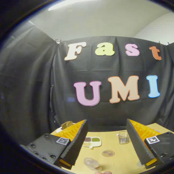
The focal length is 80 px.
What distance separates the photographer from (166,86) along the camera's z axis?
640 mm

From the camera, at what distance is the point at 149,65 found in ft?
2.39

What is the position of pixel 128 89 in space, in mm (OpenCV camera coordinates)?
(438, 29, 751)

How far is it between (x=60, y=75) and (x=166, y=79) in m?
1.39

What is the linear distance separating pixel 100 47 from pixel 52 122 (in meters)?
1.22

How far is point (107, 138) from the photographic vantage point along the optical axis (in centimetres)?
50.2

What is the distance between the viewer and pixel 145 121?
0.66m

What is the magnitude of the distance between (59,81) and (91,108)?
19.87 inches

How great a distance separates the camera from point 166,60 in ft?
2.19

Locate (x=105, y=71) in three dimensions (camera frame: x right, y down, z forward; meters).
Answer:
(0.192, -0.196, 0.819)

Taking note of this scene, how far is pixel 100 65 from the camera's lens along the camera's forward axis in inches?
32.99

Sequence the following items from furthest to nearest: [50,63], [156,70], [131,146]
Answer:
1. [50,63]
2. [156,70]
3. [131,146]

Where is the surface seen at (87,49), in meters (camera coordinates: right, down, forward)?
(-0.024, -0.541, 0.900)

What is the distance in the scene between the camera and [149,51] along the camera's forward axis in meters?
0.74

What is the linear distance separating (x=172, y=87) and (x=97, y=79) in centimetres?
109.2

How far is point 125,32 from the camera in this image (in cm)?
122.0

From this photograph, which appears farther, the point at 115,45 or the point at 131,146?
the point at 115,45

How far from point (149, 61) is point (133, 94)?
0.55m

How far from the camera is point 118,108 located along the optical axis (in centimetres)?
75.5

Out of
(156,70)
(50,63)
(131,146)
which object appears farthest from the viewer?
(50,63)

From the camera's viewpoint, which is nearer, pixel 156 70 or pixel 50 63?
pixel 156 70

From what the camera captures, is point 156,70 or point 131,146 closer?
point 131,146

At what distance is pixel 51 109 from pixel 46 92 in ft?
0.80
